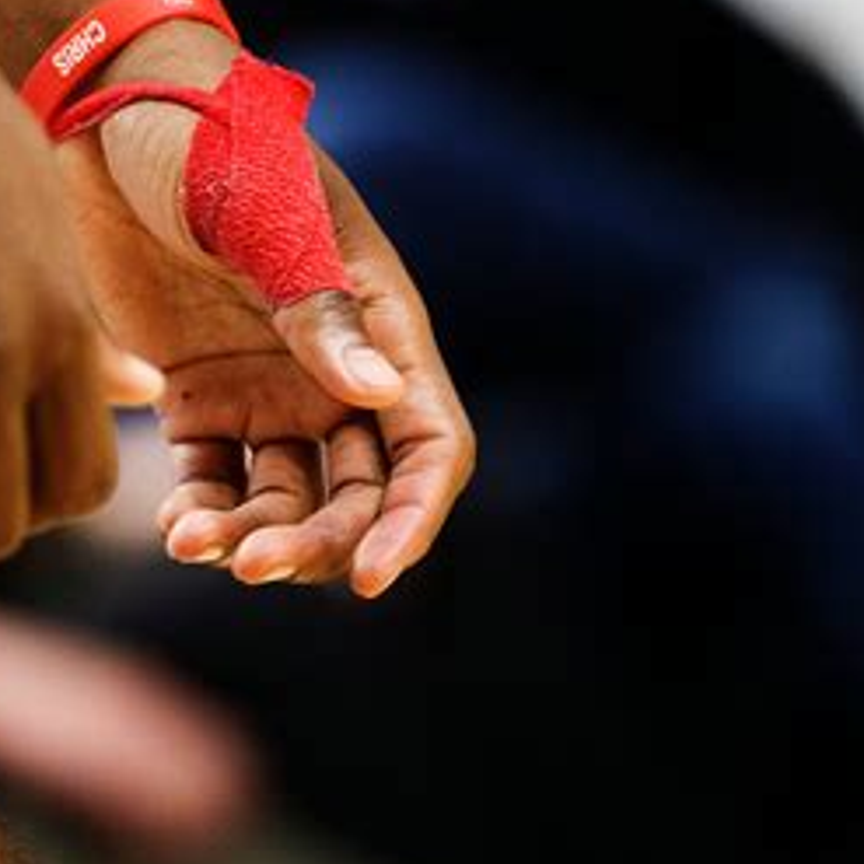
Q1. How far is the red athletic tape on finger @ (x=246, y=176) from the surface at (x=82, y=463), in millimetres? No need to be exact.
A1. 163 millimeters

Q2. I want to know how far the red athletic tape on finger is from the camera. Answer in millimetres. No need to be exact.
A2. 1159 millimeters

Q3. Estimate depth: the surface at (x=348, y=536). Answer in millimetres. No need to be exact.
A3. 1131 millimeters

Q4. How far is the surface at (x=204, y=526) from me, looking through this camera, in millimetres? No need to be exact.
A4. 1146 millimeters

